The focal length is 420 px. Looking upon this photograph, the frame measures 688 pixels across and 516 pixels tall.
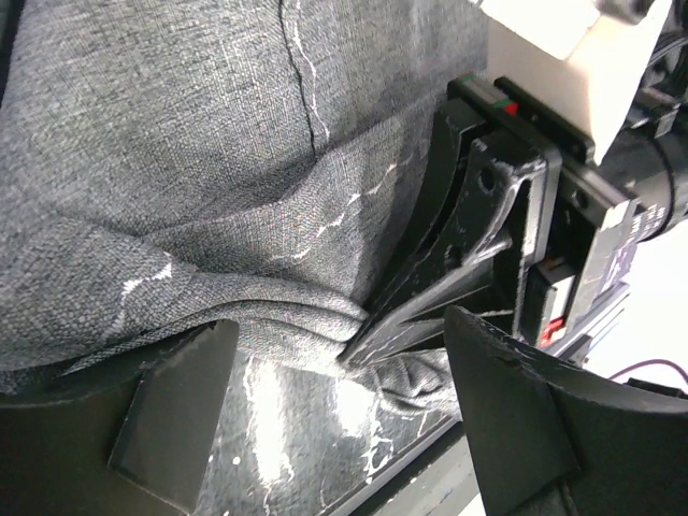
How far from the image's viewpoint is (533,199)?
127 mm

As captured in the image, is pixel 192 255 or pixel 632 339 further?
pixel 632 339

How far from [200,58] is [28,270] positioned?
7.4cm

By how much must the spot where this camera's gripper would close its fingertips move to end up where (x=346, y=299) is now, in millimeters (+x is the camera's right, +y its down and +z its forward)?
(2, -4, 27)

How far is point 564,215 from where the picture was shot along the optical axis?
0.143m

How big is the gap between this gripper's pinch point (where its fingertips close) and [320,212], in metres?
0.038

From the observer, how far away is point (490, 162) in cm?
12.6

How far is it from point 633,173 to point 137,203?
162 mm

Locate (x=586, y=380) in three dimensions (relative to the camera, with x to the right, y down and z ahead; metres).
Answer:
(0.049, 0.024, 0.084)

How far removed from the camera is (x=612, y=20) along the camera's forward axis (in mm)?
99

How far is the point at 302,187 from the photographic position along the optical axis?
14.4 cm

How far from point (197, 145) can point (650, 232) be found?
16.7cm

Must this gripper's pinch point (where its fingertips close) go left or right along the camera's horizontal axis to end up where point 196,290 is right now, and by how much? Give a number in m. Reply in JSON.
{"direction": "left", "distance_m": 0.039}

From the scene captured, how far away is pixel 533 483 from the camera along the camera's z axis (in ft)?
0.266

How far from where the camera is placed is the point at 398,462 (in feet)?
1.008

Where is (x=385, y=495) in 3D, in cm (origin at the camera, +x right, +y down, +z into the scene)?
(3.0, 17.4, 31.1)

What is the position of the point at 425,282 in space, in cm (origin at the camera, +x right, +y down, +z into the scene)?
(3.1, 0.8, 16.4)

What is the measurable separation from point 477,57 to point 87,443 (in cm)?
23.1

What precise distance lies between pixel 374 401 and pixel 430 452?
123mm

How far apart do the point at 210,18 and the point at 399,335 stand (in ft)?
0.458

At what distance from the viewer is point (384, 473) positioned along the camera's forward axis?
297mm

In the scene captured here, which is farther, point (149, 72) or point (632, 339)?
point (632, 339)

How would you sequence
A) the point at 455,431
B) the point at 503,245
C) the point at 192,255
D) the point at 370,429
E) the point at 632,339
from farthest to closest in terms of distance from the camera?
the point at 632,339, the point at 455,431, the point at 370,429, the point at 503,245, the point at 192,255

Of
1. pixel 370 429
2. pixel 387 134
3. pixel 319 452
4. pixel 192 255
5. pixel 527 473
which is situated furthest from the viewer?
pixel 370 429

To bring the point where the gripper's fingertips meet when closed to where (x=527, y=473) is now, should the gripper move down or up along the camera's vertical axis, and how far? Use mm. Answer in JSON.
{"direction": "down", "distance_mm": 23}

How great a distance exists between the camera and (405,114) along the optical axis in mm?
173

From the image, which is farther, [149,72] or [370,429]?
[370,429]
